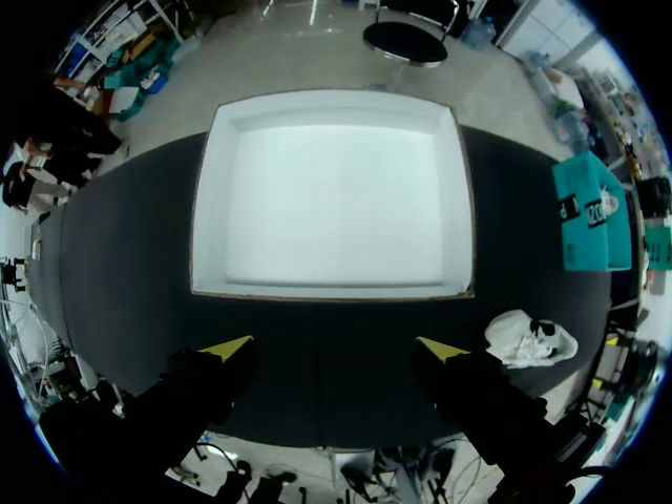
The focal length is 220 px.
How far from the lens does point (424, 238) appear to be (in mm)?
351

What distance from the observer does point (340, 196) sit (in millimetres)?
353

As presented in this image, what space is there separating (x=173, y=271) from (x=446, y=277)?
506 millimetres

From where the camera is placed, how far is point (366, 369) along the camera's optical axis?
35.1 centimetres

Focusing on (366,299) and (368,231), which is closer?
(366,299)

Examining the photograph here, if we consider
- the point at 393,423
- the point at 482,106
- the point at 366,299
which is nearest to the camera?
the point at 366,299

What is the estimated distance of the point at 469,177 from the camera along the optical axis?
0.255 meters

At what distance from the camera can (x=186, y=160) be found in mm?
358

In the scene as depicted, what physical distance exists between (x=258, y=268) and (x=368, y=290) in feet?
0.593

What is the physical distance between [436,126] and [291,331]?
1.454 ft

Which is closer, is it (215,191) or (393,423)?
(215,191)

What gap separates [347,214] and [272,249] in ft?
0.439

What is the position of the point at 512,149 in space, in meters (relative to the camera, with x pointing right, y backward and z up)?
(0.417, -0.353, 0.256)

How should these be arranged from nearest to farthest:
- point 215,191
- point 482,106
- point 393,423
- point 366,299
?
point 366,299, point 215,191, point 393,423, point 482,106

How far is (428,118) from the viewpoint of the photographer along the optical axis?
0.304m

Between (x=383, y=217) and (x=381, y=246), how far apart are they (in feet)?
0.153

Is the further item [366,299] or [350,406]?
[350,406]

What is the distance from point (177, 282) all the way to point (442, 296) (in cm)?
45.6

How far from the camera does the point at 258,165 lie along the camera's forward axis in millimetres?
354

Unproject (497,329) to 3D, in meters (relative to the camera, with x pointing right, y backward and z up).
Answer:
(0.291, -0.310, -0.130)

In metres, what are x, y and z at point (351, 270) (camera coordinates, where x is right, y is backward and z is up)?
(0.023, -0.351, -0.020)

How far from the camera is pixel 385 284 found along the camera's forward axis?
351mm

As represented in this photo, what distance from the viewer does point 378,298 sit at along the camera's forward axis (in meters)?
0.255
